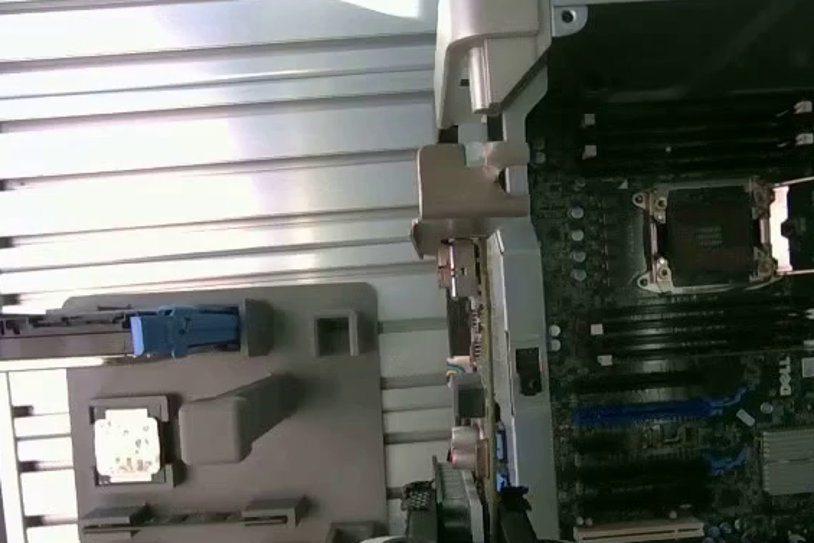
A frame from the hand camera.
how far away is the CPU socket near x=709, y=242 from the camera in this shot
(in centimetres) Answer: around 38.1 cm
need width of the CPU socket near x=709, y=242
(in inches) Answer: around 3.3 in
